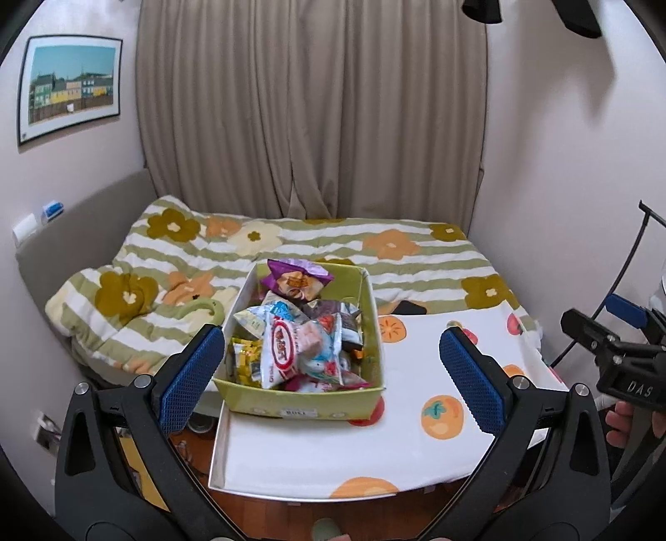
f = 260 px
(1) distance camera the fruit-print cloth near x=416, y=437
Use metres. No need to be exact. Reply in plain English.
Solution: Estimated at 0.38 m.
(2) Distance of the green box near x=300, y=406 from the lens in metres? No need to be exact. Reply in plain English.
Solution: The camera is 0.36 m from the green box near x=300, y=406.
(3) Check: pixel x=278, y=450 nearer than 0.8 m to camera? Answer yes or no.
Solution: Yes
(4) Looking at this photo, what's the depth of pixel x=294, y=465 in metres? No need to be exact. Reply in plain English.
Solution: Pixel x=294, y=465 sits about 0.33 m away.
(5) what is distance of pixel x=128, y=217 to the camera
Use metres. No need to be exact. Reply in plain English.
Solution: Approximately 1.12 m.
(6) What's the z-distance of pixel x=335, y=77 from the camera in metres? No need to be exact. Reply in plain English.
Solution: Roughly 1.17 m from the viewpoint.
